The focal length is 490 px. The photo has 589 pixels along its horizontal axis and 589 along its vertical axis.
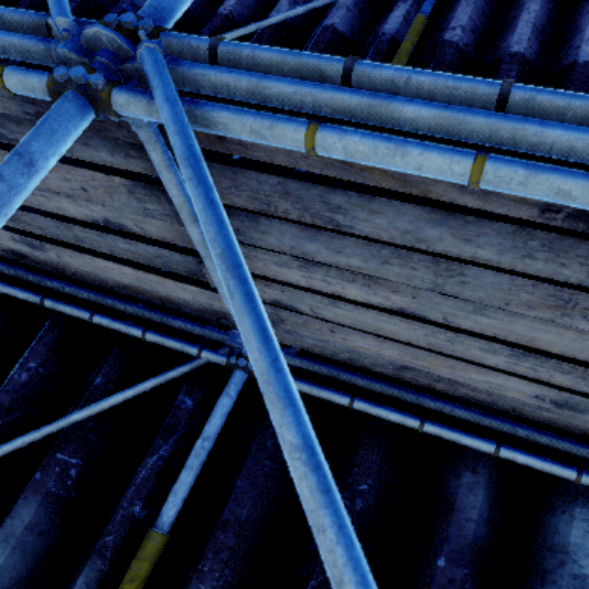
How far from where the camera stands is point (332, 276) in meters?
1.78

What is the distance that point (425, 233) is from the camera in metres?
1.41

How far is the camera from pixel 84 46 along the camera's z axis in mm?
1366

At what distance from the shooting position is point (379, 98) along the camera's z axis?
1.10m

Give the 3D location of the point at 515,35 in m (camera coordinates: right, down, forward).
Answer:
(1.70, -1.94, 3.92)

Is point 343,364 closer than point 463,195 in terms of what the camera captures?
No

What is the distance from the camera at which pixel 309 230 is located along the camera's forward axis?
1622mm

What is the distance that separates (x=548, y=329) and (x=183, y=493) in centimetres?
169

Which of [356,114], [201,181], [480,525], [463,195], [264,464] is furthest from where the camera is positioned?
[264,464]

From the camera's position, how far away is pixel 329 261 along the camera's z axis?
5.62ft

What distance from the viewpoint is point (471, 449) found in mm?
2186

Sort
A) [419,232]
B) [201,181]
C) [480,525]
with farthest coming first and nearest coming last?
[480,525]
[419,232]
[201,181]

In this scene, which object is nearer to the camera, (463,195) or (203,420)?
(463,195)

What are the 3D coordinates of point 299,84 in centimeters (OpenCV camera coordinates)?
(2, -46, 117)

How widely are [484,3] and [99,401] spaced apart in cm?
430

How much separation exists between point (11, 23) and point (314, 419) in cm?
191

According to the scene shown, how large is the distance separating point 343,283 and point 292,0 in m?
3.76

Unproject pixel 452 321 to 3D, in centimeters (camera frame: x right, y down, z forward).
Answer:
(57, 10, 169)

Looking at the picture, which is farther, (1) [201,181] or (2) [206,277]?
(2) [206,277]

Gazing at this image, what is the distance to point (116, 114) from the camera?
129 cm

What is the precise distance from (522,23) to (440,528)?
3.86m

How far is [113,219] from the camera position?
219 centimetres

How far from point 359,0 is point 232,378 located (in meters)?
3.70
